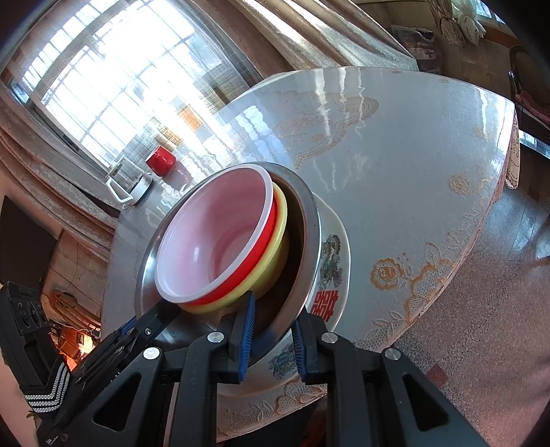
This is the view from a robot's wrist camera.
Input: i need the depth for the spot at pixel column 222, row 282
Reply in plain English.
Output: The spot at pixel column 222, row 282 has a depth from the camera of 0.099 m.
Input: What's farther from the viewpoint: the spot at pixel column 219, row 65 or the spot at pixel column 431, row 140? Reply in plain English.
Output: Comparing the spot at pixel column 219, row 65 with the spot at pixel column 431, row 140, the object at greater depth is the spot at pixel column 219, row 65.
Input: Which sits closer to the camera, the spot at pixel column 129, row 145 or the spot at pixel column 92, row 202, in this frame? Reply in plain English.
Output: The nearer to the camera, of the spot at pixel column 129, row 145 and the spot at pixel column 92, row 202, is the spot at pixel column 92, row 202.
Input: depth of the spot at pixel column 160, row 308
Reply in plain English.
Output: The spot at pixel column 160, row 308 has a depth from the camera of 0.138 m.
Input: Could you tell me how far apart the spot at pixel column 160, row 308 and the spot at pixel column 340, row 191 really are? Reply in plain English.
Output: The spot at pixel column 160, row 308 and the spot at pixel column 340, row 191 are 0.197 m apart.
